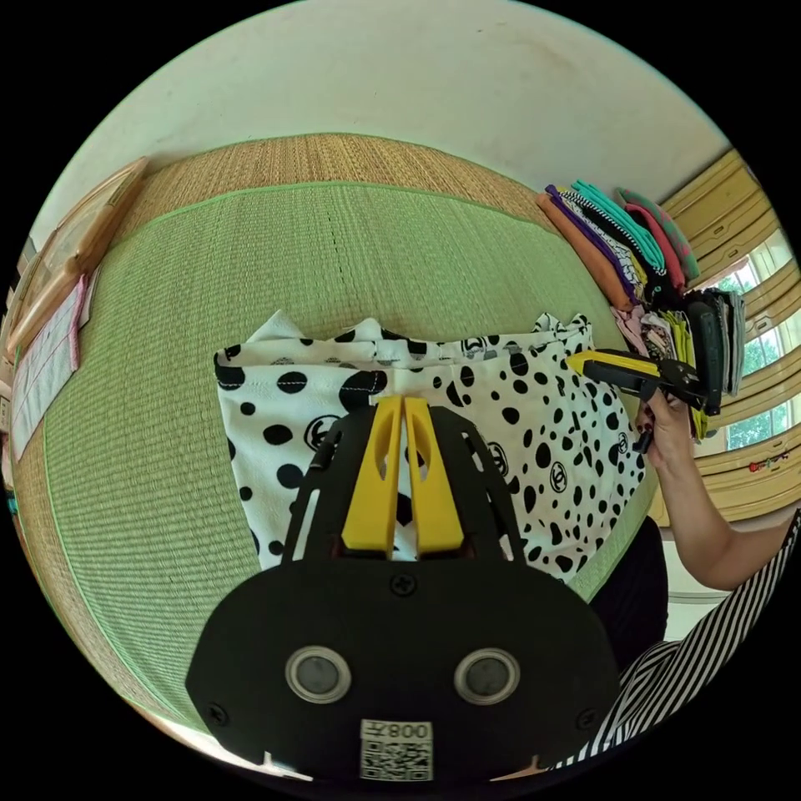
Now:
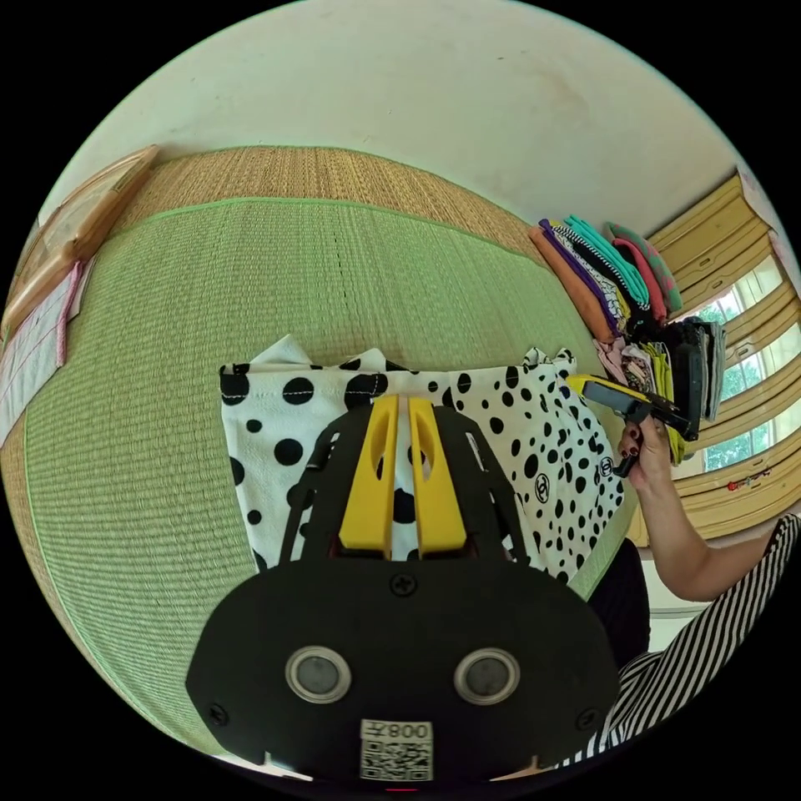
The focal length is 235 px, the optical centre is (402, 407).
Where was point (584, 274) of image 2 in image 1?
[596, 239]
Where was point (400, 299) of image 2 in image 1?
[398, 270]
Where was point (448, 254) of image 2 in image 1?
[448, 223]
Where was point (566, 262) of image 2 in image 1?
[576, 227]
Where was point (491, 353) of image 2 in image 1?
[498, 319]
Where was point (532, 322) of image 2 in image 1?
[543, 288]
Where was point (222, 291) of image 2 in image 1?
[221, 280]
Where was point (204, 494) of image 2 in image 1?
[211, 470]
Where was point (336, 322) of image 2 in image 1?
[333, 297]
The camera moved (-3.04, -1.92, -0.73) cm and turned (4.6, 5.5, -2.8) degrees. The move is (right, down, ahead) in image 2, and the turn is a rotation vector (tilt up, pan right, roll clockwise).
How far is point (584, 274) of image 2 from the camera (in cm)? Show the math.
In image 1: (596, 239)
Lens distortion: too large to triangulate
Estimated depth ≈ 78.3 cm
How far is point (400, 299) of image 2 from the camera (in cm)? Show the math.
In image 1: (398, 270)
Lens distortion: too large to triangulate
Estimated depth ≈ 41.6 cm
